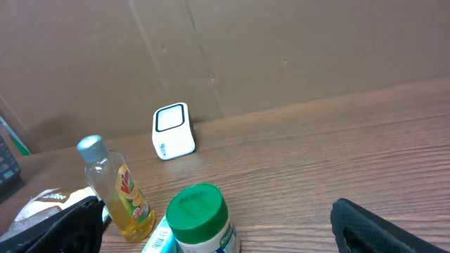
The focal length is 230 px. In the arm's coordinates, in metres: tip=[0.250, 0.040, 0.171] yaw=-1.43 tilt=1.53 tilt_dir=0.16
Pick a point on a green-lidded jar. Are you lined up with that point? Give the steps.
Green-lidded jar: at (197, 215)
Where the gripper would land if it went straight down: below the picture
Offset right in the picture ≈ -0.058 m
Offset up in the picture ≈ 0.099 m
Picture right, in the arm's axes = (cos(yaw), sin(yaw)) = (cos(-1.43), sin(-1.43)) = (0.140, -0.990)
Picture up, in the arm's axes = (-sin(yaw), cos(yaw)) = (0.990, 0.140)
Move = offset right · picture right + offset up · picture up = -0.058 · (0.140, -0.990) + 0.099 · (0.990, 0.140) = (0.090, 0.071) m
New position = tip + move = (0.250, 0.040) + (0.090, 0.071) = (0.340, 0.111) m
Length of the move = √(0.090² + 0.071²) = 0.115 m
Lined up (within 0.02 m)? 0.115 ≥ 0.02, so no
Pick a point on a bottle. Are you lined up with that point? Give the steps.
Bottle: at (111, 182)
Where the gripper would land if it went straight down: below the picture
Offset right in the picture ≈ -0.180 m
Offset up in the picture ≈ 0.164 m
Picture right, in the arm's axes = (cos(yaw), sin(yaw)) = (cos(-1.43), sin(-1.43)) = (0.140, -0.990)
Picture up, in the arm's axes = (-sin(yaw), cos(yaw)) = (0.990, 0.140)
Move = offset right · picture right + offset up · picture up = -0.180 · (0.140, -0.990) + 0.164 · (0.990, 0.140) = (0.137, 0.201) m
New position = tip + move = (0.250, 0.040) + (0.137, 0.201) = (0.387, 0.241) m
Length of the move = √(0.137² + 0.201²) = 0.243 m
Lined up (within 0.02 m)? 0.243 ≥ 0.02, so no
